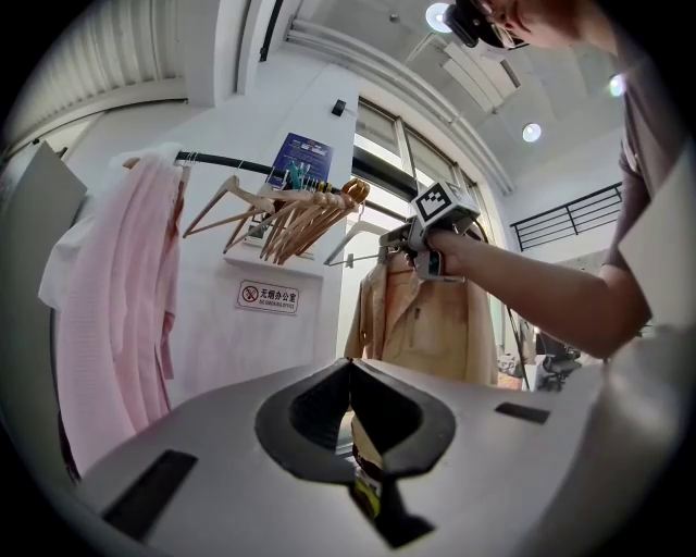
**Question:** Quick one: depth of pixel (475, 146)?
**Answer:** That's 97.5 inches.

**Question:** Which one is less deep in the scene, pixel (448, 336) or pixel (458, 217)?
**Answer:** That's pixel (458, 217).

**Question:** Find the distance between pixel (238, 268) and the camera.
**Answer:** Maybe 24.0 inches.

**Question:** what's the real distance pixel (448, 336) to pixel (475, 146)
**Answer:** Approximately 177.6 inches.

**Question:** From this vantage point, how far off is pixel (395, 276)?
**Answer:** Depth: 23.4 inches.

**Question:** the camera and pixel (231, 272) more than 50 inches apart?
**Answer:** no

